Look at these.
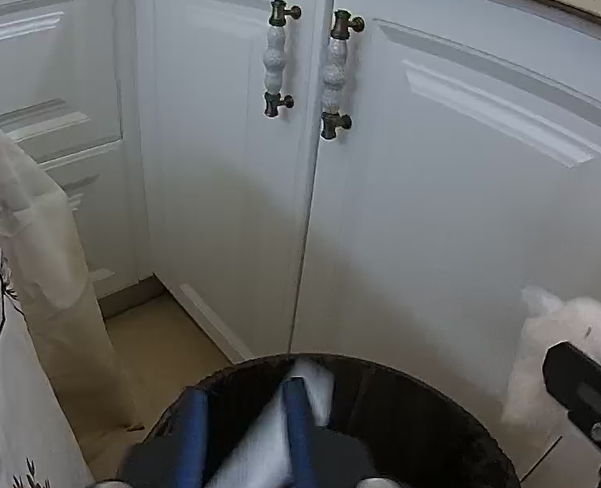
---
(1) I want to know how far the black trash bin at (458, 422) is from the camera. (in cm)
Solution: The range from the camera to the black trash bin at (458, 422) is 34.8 cm.
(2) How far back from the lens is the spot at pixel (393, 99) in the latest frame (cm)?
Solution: The spot at pixel (393, 99) in the latest frame is at a depth of 39.2 cm.
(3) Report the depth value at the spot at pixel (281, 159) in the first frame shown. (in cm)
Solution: The spot at pixel (281, 159) in the first frame shown appears at a camera distance of 52.9 cm.
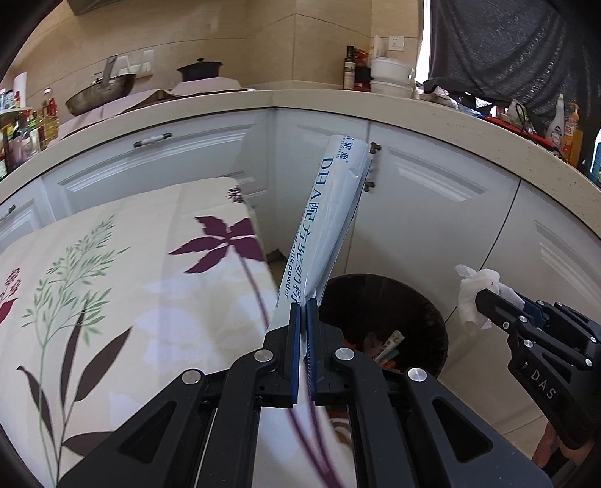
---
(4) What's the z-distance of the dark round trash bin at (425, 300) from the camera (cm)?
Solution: From the lens, the dark round trash bin at (425, 300) is about 41.3 cm away.
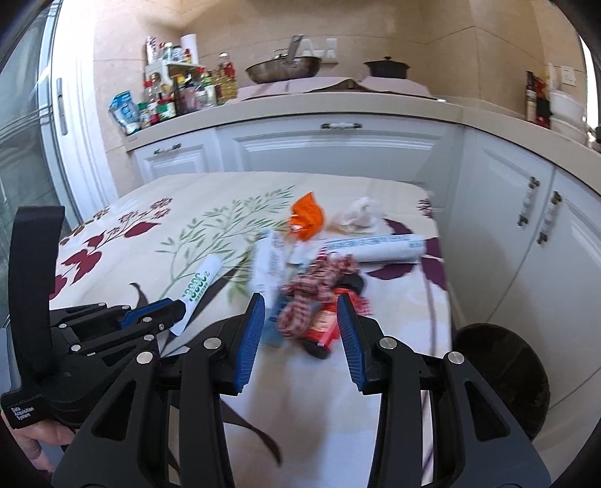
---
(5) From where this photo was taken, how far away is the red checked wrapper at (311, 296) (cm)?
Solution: In this image, the depth of the red checked wrapper at (311, 296) is roughly 16.4 cm.
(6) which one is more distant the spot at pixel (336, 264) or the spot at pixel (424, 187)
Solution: Comparing the spot at pixel (336, 264) with the spot at pixel (424, 187), the object at greater depth is the spot at pixel (424, 187).
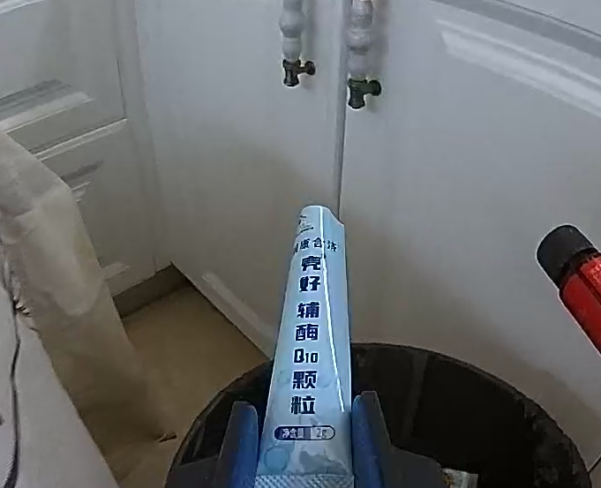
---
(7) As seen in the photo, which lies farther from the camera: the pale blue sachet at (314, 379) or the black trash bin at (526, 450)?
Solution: For the pale blue sachet at (314, 379) versus the black trash bin at (526, 450), the deeper object is the black trash bin.
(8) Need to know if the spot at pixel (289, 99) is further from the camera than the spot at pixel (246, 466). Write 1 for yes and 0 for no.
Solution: 1
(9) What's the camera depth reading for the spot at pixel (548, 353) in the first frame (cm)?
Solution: The estimated depth of the spot at pixel (548, 353) in the first frame from the camera is 14.2 cm.
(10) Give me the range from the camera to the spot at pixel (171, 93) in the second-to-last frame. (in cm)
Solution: Looking through the camera, the spot at pixel (171, 93) in the second-to-last frame is about 69.2 cm away.
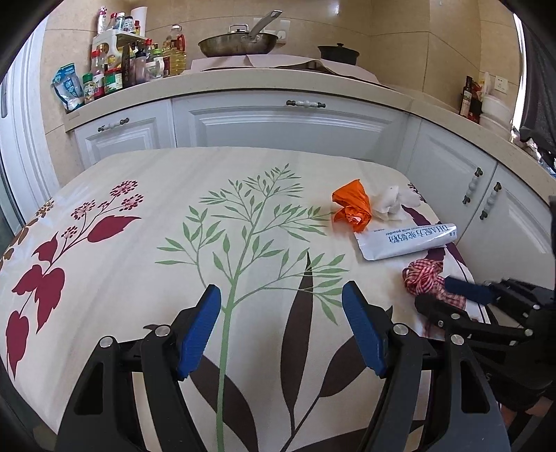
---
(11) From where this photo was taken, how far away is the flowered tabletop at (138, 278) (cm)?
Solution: The camera depth at the flowered tabletop at (138, 278) is 15.9 cm.
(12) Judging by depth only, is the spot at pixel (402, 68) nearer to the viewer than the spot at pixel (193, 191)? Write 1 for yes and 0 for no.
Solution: 0
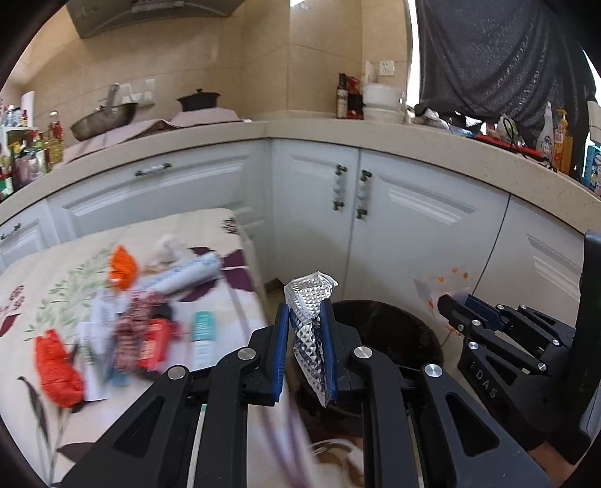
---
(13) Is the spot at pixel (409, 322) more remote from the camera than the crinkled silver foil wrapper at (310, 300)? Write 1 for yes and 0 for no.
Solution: 1
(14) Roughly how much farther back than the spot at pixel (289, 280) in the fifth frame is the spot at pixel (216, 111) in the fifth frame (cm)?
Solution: The range offset of the spot at pixel (216, 111) in the fifth frame beyond the spot at pixel (289, 280) in the fifth frame is 34.9 cm.
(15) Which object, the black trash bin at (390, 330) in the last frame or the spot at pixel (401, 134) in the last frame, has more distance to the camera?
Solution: Of the two, the black trash bin at (390, 330) in the last frame and the spot at pixel (401, 134) in the last frame, the farther is the black trash bin at (390, 330) in the last frame.
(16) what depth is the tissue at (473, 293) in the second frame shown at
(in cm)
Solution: Looking through the camera, the tissue at (473, 293) in the second frame shown is about 13.9 cm away.
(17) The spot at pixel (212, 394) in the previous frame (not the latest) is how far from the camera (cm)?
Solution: The distance between the lens and the spot at pixel (212, 394) in the previous frame (not the latest) is 10.0 cm.
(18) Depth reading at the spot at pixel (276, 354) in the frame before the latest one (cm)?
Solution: The camera sees the spot at pixel (276, 354) in the frame before the latest one at a depth of 12.6 cm.
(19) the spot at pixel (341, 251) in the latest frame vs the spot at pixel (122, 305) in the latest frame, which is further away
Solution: Out of the spot at pixel (341, 251) in the latest frame and the spot at pixel (122, 305) in the latest frame, the one further from the camera is the spot at pixel (341, 251) in the latest frame.
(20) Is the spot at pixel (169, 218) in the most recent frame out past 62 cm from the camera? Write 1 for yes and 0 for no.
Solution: 0
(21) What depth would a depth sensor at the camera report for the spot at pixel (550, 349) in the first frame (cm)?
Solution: The camera sees the spot at pixel (550, 349) in the first frame at a depth of 14.2 cm.
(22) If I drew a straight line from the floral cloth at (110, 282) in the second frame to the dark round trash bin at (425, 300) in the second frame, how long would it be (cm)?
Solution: Going straight from the floral cloth at (110, 282) in the second frame to the dark round trash bin at (425, 300) in the second frame covers 52.2 cm.
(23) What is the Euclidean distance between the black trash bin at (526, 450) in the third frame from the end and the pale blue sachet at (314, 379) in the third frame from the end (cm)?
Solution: The direct distance between the black trash bin at (526, 450) in the third frame from the end and the pale blue sachet at (314, 379) in the third frame from the end works out to 29.5 cm.
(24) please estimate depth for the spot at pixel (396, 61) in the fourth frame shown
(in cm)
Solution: Judging by eye, the spot at pixel (396, 61) in the fourth frame shown is 40.9 cm from the camera.
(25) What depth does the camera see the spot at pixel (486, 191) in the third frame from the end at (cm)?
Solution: In camera coordinates, the spot at pixel (486, 191) in the third frame from the end has a depth of 39.6 cm.
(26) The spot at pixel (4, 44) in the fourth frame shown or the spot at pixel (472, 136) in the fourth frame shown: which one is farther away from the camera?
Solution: Looking at the spot at pixel (4, 44) in the fourth frame shown and the spot at pixel (472, 136) in the fourth frame shown, the one further back is the spot at pixel (4, 44) in the fourth frame shown.
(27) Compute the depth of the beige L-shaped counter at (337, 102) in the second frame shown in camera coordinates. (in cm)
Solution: The z-distance from the camera to the beige L-shaped counter at (337, 102) in the second frame shown is 47.3 cm.
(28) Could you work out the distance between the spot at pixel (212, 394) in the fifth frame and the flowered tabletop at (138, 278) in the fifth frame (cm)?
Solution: The spot at pixel (212, 394) in the fifth frame and the flowered tabletop at (138, 278) in the fifth frame are 12.1 cm apart.
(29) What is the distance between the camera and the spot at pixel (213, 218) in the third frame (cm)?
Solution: Relative to the camera, the spot at pixel (213, 218) in the third frame sits at a depth of 34.2 cm.
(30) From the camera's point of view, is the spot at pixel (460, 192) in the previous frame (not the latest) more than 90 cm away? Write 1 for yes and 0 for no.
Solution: 0
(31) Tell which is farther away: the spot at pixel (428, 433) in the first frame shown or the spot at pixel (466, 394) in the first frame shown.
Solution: Of the spot at pixel (428, 433) in the first frame shown and the spot at pixel (466, 394) in the first frame shown, the camera is farther from the spot at pixel (466, 394) in the first frame shown.
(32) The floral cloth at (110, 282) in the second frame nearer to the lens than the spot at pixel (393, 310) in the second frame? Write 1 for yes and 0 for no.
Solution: 1
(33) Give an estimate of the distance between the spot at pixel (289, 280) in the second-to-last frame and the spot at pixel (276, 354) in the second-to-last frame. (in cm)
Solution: Measured point to point, the spot at pixel (289, 280) in the second-to-last frame and the spot at pixel (276, 354) in the second-to-last frame are 6.4 cm apart.
